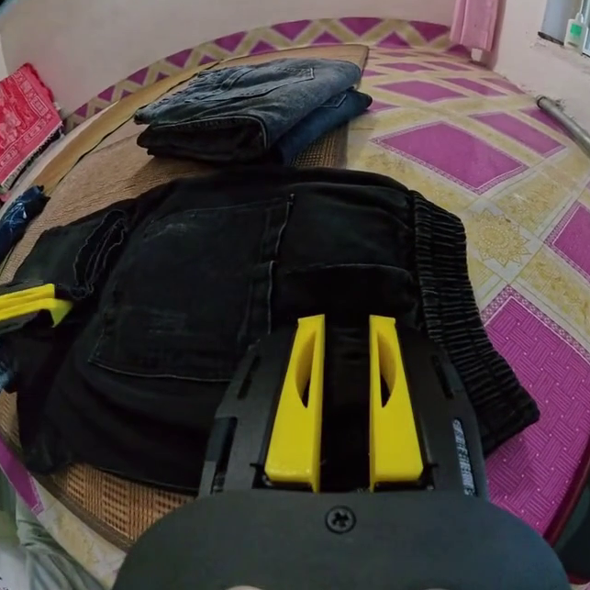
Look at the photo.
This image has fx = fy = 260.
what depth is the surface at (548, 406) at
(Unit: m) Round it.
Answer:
About 0.12 m
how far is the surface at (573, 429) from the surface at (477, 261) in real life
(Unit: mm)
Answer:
About 175 mm
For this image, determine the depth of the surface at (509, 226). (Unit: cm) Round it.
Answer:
About 22 cm
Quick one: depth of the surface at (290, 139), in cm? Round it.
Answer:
About 30 cm
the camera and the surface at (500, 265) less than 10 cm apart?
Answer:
No
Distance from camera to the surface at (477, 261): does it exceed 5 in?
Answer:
Yes
